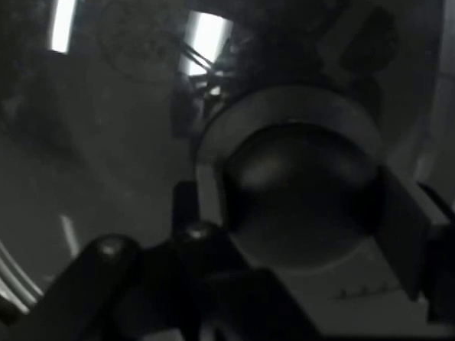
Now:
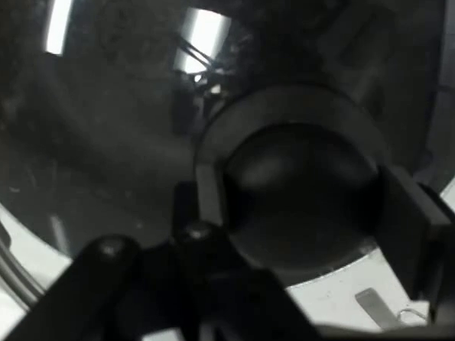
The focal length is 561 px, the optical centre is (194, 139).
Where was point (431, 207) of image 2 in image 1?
on the gripper
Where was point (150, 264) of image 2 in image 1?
on the gripper
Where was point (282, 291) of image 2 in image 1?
on the gripper
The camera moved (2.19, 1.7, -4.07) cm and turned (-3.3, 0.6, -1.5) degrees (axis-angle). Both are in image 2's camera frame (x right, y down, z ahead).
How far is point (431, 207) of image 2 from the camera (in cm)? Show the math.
Match in image 1: it moves with the camera, so can't triangulate
Depth ≈ 13.8 cm
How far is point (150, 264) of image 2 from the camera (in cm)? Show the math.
Match in image 1: it moves with the camera, so can't triangulate
Depth ≈ 12.1 cm
